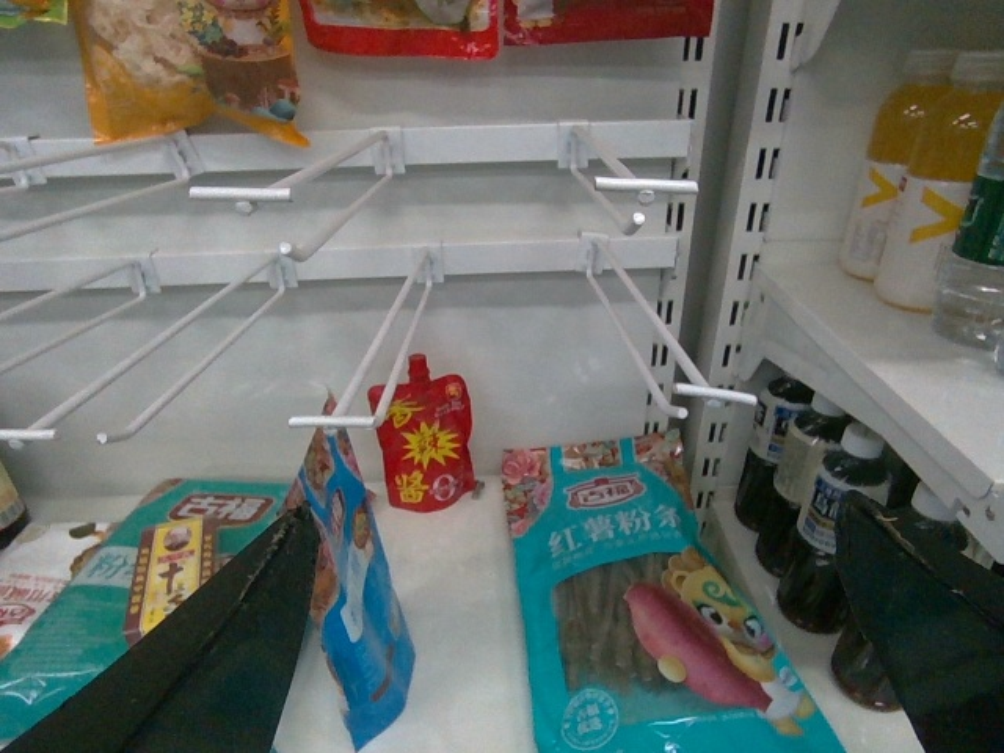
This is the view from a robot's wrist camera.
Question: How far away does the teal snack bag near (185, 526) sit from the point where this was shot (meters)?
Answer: Approximately 0.537m.

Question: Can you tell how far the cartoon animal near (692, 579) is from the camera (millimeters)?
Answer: The depth is 522mm.

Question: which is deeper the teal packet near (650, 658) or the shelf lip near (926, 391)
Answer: Probably the teal packet.

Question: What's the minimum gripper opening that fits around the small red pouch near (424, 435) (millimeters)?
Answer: Roughly 94mm.

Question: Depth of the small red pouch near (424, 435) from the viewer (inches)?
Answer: Roughly 25.0in from the viewpoint.

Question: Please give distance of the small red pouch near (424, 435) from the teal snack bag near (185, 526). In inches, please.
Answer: About 8.8in apart.

